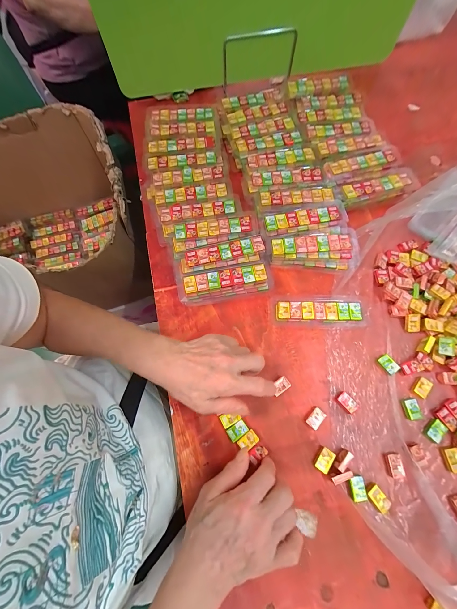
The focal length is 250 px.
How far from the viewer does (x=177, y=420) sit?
1.070 ft

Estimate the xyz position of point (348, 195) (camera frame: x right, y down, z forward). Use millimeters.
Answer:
(201, -183, 413)

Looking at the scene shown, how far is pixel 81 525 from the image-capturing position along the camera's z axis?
0.675ft

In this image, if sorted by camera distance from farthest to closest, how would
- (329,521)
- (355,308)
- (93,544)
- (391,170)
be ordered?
1. (391,170)
2. (355,308)
3. (329,521)
4. (93,544)

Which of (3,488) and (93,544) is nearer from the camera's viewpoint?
(3,488)

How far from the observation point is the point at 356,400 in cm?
33.0

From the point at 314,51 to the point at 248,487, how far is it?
848 millimetres

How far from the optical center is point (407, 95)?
54.6 cm

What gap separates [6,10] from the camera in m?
0.79

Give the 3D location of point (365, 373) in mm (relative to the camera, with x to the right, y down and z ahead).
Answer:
(189, 95, 340)

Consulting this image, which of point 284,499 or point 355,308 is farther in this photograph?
point 355,308

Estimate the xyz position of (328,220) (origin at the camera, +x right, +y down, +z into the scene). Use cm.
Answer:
(16.1, -13.5, 39.5)

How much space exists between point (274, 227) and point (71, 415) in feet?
1.16

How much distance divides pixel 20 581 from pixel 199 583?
0.476ft

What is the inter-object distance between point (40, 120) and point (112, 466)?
0.86 metres

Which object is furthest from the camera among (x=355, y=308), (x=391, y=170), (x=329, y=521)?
(x=391, y=170)

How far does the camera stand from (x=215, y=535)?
0.760ft

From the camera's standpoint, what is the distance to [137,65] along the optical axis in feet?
1.62

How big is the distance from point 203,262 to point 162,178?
0.18 metres

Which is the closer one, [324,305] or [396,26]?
[324,305]

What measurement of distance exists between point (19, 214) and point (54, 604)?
94.4cm

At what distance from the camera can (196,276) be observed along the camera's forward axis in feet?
1.18

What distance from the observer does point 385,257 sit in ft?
1.31
